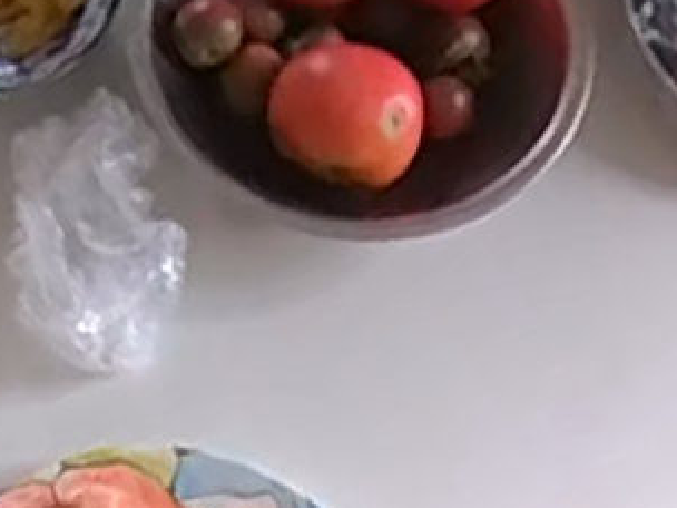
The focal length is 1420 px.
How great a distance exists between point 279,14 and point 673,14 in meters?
0.169

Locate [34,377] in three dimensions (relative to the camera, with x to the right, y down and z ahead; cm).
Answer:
(-12.3, 5.0, 56.8)

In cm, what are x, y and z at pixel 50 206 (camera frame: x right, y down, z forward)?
(-11.5, -1.9, 56.0)

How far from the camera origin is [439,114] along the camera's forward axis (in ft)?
2.022

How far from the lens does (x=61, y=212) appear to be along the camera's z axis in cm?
56.2

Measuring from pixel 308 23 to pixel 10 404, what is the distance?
0.691 ft

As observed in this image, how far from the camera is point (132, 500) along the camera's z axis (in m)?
0.537

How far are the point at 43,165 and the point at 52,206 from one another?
2.3 cm

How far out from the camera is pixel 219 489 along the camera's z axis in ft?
1.799

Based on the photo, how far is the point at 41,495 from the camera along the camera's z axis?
21.05 inches

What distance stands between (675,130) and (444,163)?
3.82 inches

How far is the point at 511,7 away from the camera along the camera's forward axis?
62.9 cm

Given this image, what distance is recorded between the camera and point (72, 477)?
538 mm

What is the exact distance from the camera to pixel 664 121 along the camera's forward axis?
2.059 ft

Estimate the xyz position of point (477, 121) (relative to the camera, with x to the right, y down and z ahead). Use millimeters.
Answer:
(58, -55, 620)

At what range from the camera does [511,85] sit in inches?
24.46
